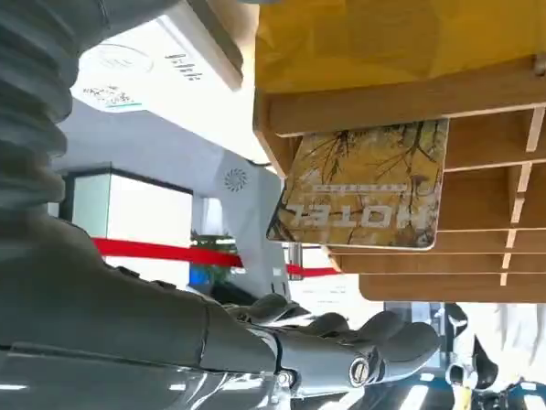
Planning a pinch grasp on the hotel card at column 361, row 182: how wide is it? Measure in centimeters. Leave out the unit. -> 5.5
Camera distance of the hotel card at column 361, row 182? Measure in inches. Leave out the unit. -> 5.3
